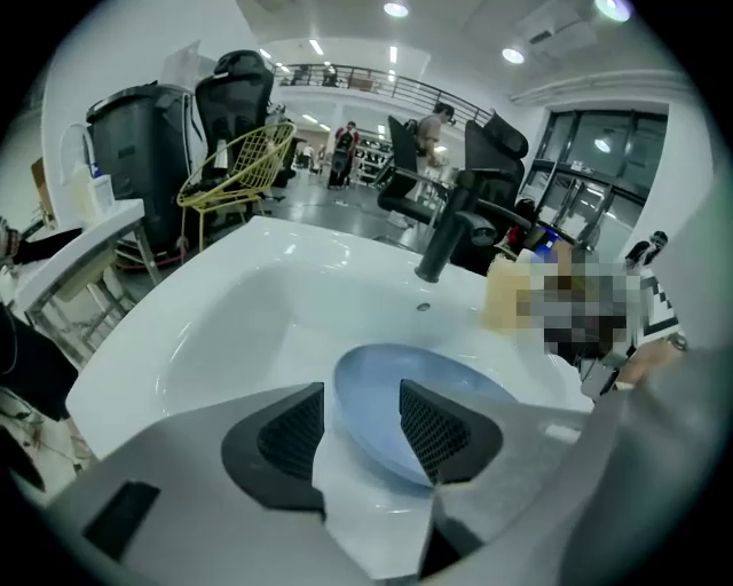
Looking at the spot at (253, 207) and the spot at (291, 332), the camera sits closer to the spot at (291, 332).
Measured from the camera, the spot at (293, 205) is 178.6 centimetres away.
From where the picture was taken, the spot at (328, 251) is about 27.0 centimetres away.
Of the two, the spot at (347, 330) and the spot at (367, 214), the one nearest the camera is the spot at (347, 330).
